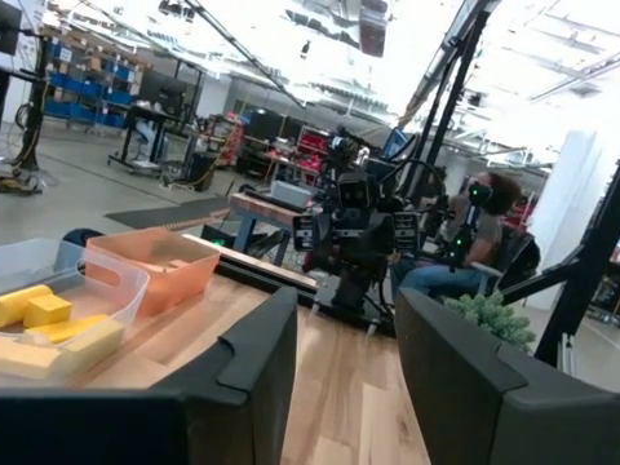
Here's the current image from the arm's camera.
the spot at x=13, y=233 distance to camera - 2.75 m
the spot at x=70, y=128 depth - 5.32 m
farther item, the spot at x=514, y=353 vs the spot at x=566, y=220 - the spot at x=566, y=220
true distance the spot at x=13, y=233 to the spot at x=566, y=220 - 4.54 m
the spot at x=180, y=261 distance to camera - 0.70 m
